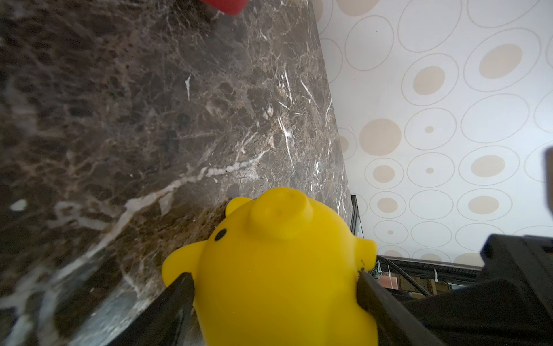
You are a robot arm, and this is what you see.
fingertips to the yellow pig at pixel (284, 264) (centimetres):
2.1
